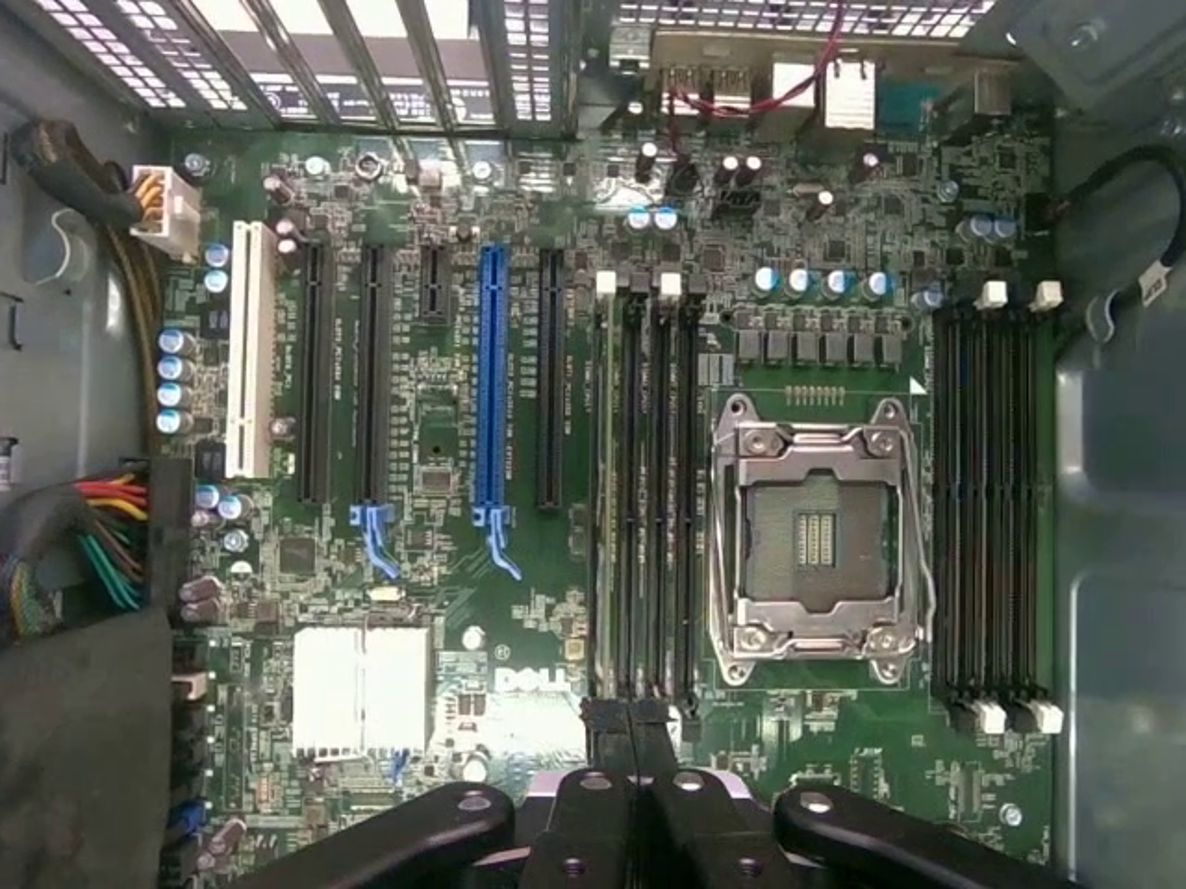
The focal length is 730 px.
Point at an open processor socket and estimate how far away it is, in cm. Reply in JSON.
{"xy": [814, 536], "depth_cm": 26.0}
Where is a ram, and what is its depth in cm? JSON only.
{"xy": [610, 502], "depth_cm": 25.8}
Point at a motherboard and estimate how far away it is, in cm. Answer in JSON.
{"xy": [464, 613], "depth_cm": 25.5}
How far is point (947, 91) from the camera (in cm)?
25.7
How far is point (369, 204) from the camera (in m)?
0.26
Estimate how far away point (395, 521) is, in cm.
25.5
